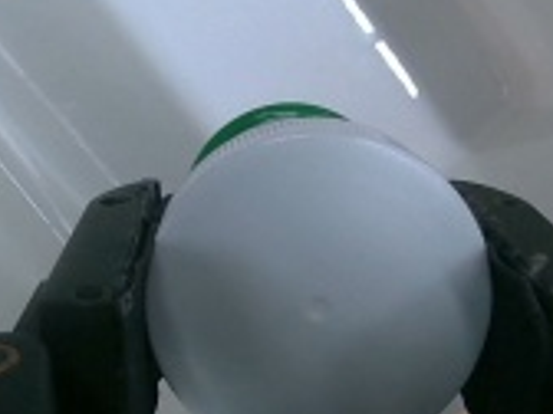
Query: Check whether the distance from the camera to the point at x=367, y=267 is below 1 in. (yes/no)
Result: No.
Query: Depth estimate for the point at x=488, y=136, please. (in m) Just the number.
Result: 0.234
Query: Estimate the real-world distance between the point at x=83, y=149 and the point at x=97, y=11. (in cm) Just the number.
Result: 4.6
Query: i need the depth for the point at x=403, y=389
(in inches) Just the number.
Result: 3.4
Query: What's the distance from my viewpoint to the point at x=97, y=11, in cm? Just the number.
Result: 23.4
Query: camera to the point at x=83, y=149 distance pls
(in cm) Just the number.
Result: 24.0
